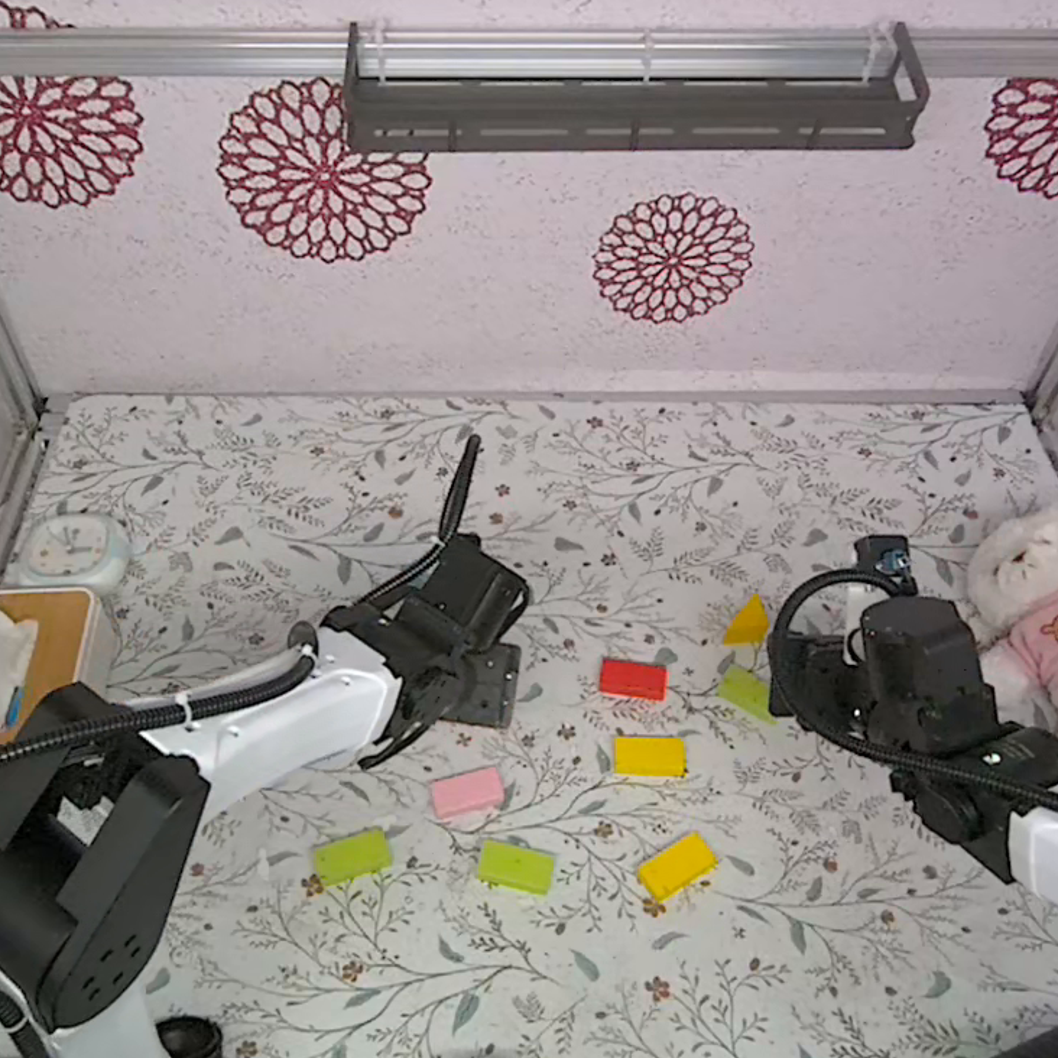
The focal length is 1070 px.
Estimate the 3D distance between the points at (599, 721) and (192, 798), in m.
0.560
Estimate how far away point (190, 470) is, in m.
1.177
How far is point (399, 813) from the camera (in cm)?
92.8
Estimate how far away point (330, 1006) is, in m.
0.830
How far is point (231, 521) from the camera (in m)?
1.134
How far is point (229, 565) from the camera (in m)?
1.092
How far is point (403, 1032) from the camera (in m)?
0.815
